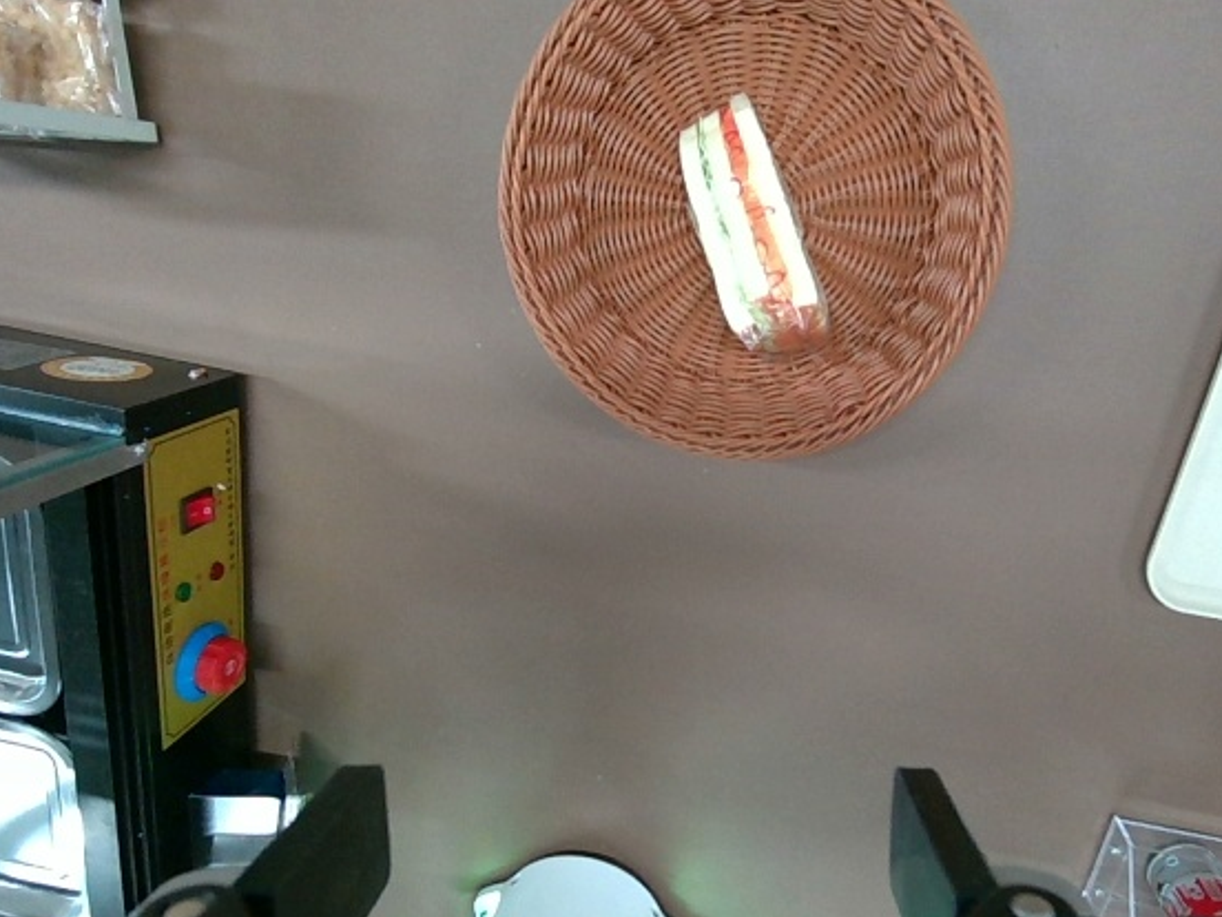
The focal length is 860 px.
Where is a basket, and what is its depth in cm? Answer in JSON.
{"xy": [926, 297], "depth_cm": 52.2}
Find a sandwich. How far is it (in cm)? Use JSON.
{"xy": [749, 224], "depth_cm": 45.2}
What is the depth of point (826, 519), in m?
0.602
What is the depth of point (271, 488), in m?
0.646
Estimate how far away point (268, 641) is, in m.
0.693
